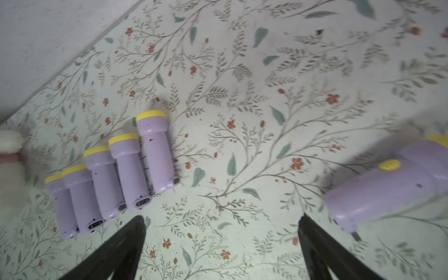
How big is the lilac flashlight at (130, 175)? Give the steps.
Actual size ≈ 11.9 cm
Edge pixels: (122, 134), (137, 209)
Size in pixels = √((137 - 122)² + (209 - 134)²) = 76 px
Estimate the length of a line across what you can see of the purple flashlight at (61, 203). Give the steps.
Actual size ≈ 12.0 cm
Edge pixels: (53, 175), (72, 237)
Size in pixels = √((72 - 53)² + (237 - 175)²) = 65 px
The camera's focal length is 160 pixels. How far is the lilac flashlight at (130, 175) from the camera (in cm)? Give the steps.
Distance = focal length × actual size / size in pixels = 160 × 11.9 / 76 = 25.1 cm
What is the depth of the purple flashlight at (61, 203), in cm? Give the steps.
Distance = focal length × actual size / size in pixels = 160 × 12.0 / 65 = 29.5 cm
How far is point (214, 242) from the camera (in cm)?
24.3
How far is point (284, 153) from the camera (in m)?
0.218
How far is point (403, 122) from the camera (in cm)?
17.9
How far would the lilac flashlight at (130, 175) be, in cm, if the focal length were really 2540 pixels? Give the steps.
Distance = focal length × actual size / size in pixels = 2540 × 11.9 / 76 = 397.7 cm
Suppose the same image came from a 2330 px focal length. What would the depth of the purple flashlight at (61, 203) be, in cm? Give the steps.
Distance = focal length × actual size / size in pixels = 2330 × 12.0 / 65 = 430.2 cm
